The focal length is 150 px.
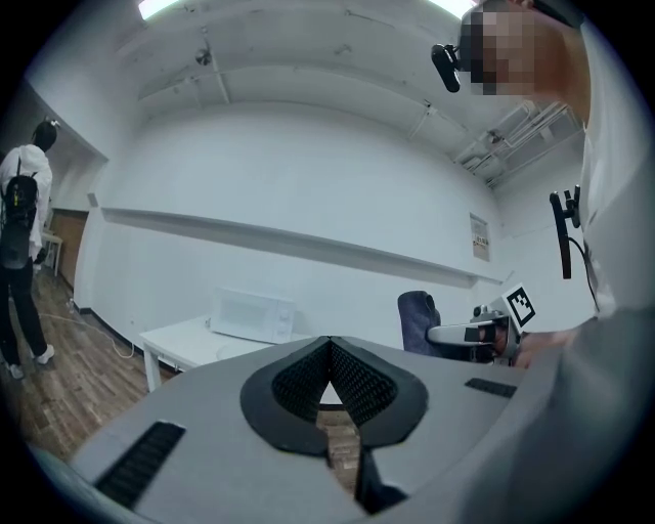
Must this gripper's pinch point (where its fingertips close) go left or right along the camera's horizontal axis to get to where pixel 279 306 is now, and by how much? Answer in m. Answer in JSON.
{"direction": "left", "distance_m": 0.267}

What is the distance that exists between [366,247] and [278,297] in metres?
0.810

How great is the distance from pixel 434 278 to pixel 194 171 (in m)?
2.635

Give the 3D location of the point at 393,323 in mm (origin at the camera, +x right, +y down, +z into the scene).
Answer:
(607, 577, 1303)

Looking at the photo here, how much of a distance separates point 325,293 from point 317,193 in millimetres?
823

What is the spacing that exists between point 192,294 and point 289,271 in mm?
889

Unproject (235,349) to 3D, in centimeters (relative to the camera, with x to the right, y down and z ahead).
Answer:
(-43.7, 42.0, 61.4)

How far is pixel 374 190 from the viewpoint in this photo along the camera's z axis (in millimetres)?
1300

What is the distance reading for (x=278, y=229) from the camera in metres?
1.115

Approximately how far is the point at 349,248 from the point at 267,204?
0.767 meters

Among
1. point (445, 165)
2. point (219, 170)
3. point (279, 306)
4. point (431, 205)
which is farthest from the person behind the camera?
point (445, 165)

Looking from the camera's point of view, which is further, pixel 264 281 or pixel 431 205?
pixel 431 205

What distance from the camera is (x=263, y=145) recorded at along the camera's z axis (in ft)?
3.947

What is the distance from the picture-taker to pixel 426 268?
144.9cm

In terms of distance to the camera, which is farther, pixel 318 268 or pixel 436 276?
pixel 436 276

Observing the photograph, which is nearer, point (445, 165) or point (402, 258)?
point (402, 258)

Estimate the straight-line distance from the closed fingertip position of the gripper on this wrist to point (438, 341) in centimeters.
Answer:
17.9

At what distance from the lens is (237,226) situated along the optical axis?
1.189 meters

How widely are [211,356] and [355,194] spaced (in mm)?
1435

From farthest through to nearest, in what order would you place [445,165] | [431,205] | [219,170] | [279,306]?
[445,165]
[431,205]
[219,170]
[279,306]

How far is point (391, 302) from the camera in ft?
4.371

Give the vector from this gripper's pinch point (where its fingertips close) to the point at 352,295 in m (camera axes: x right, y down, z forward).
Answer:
(0.204, 0.236, 1.177)

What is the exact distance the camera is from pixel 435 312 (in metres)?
0.211

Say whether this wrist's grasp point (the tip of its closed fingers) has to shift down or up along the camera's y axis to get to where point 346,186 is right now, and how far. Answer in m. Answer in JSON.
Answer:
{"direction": "up", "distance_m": 0.704}

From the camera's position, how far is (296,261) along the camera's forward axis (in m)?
1.259

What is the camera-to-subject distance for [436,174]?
59.23 inches

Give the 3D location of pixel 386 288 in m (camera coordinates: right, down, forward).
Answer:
(0.535, 0.244, 1.346)
